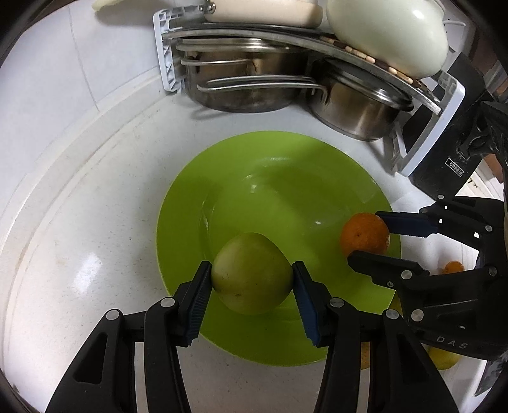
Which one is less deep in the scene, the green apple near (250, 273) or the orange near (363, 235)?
the green apple
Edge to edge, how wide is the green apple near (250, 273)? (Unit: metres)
approximately 0.043 metres
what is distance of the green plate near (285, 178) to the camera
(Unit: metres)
approximately 0.194 metres
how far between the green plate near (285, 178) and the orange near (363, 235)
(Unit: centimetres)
approximately 9.7 centimetres
